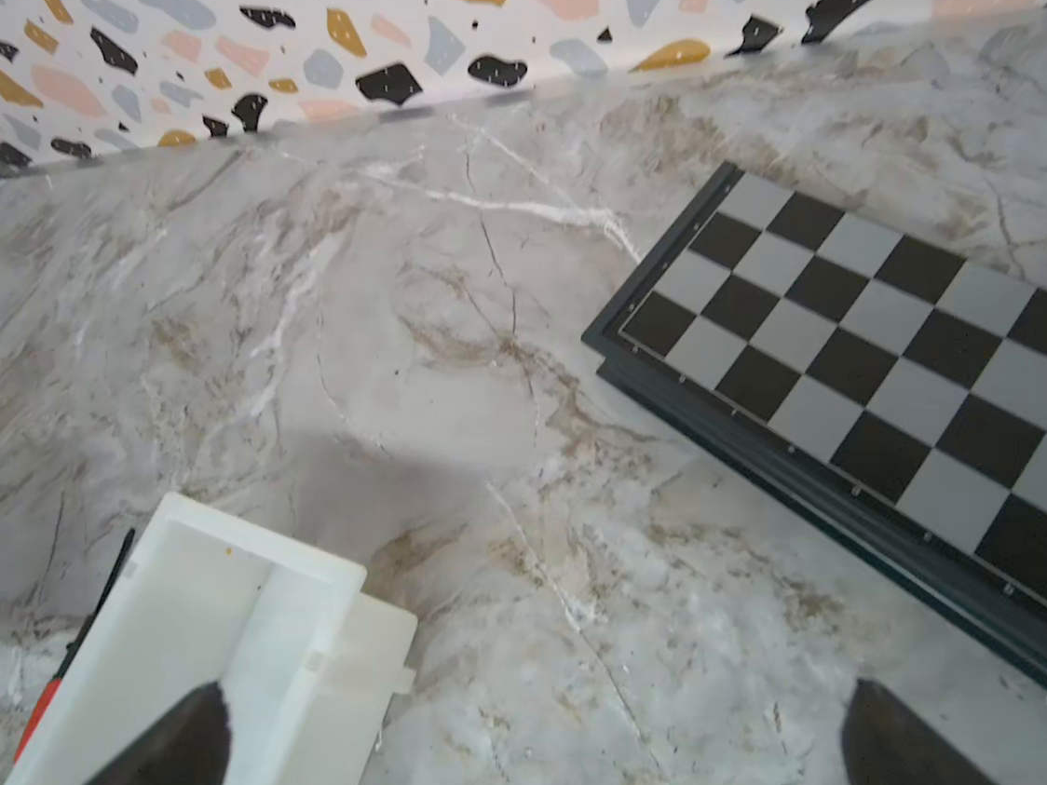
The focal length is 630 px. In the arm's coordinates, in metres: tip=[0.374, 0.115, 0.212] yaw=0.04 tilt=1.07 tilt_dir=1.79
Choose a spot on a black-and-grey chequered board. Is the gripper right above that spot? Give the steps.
Black-and-grey chequered board: at (964, 387)
Going straight down, the gripper lands at: (693, 773)
Offset right in the image ≈ 0.127 m
Offset up in the image ≈ 0.120 m
Image right, in the arm's axes = (cos(yaw), sin(yaw)) = (cos(0.04), sin(0.04)) = (0.999, 0.040)
Image up, in the arm's axes = (-sin(yaw), cos(yaw)) = (-0.040, 0.999)
Move = offset right × image right + offset up × image up = 0.127 × (0.999, 0.040) + 0.120 × (-0.040, 0.999) = (0.122, 0.125) m
New position = tip + move = (0.374, 0.115) + (0.122, 0.125) = (0.496, 0.240) m
Distance to move = √(0.122² + 0.125²) = 0.175 m
Lined up (within 0.02 m)? 0.175 ≥ 0.02, so no
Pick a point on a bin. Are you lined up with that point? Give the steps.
Bin: at (200, 629)
Going straight down, the gripper lands at: (693, 773)
Offset right in the image ≈ -0.236 m
Offset up in the image ≈ 0.058 m
Image right, in the arm's axes = (cos(yaw), sin(yaw)) = (cos(0.04), sin(0.04)) = (0.999, 0.040)
Image up, in the arm's axes = (-sin(yaw), cos(yaw)) = (-0.040, 0.999)
Move = offset right × image right + offset up × image up = -0.236 × (0.999, 0.040) + 0.058 × (-0.040, 0.999) = (-0.238, 0.049) m
New position = tip + move = (0.374, 0.115) + (-0.238, 0.049) = (0.136, 0.164) m
Distance to move = √((-0.238)² + 0.049²) = 0.243 m
Lined up (within 0.02 m)? 0.243 ≥ 0.02, so no
